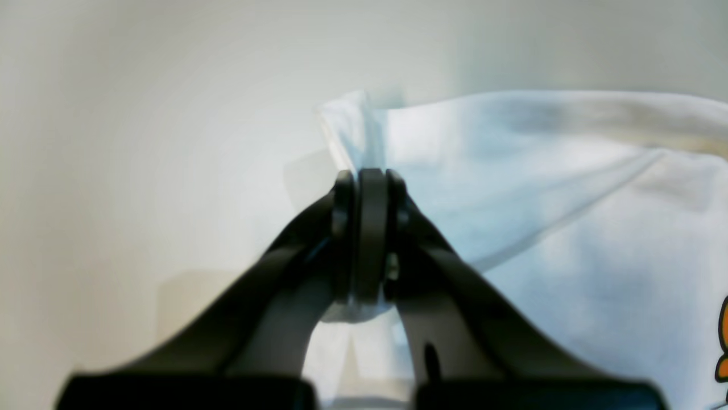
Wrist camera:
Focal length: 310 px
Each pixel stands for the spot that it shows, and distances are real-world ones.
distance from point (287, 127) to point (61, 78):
0.138 metres
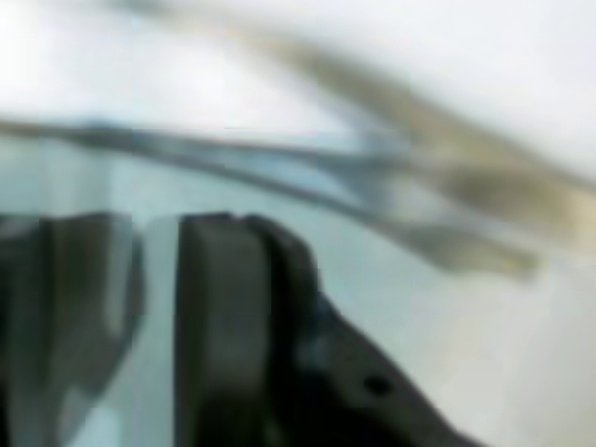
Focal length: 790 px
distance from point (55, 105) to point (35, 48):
0.009 metres
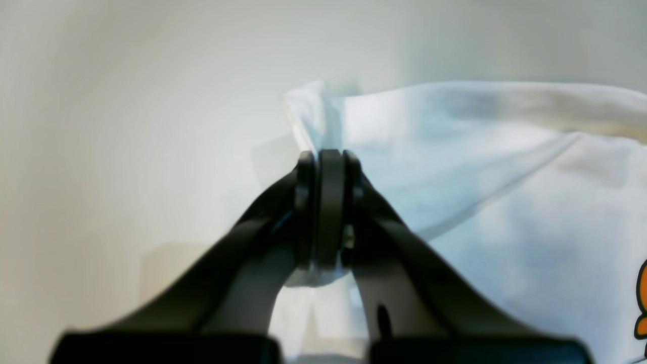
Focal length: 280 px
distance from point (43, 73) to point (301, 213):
0.217 metres
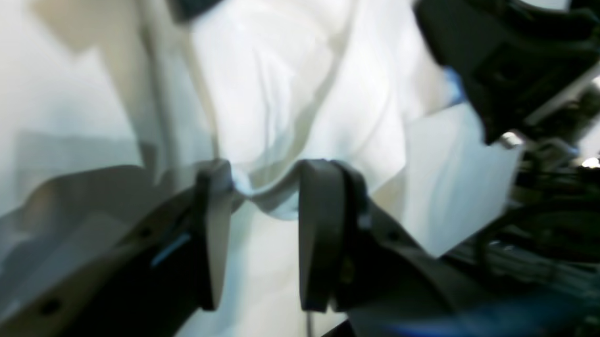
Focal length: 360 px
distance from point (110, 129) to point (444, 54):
0.182 metres
